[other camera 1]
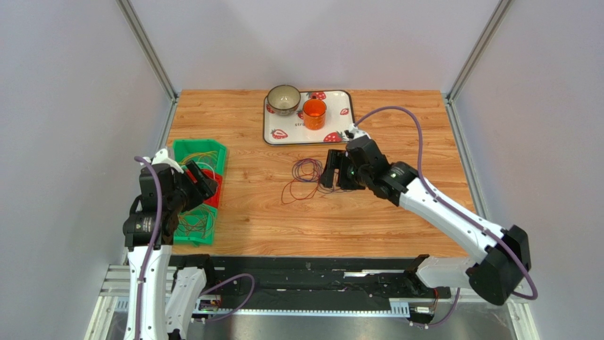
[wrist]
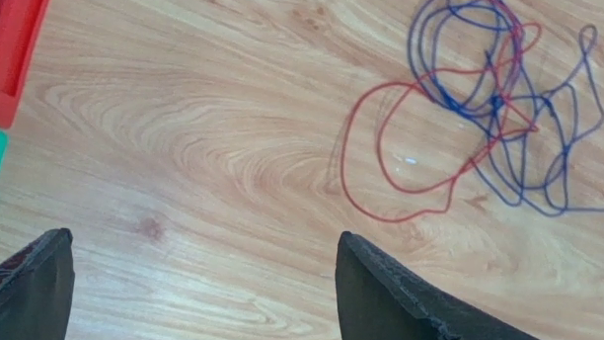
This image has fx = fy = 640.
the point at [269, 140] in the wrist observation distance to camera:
40 cm.
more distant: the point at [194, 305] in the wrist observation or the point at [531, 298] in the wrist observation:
The point at [531, 298] in the wrist observation.
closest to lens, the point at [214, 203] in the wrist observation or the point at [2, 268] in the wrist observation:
The point at [2, 268] in the wrist observation.
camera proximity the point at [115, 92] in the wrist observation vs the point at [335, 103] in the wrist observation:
The point at [115, 92] in the wrist observation.
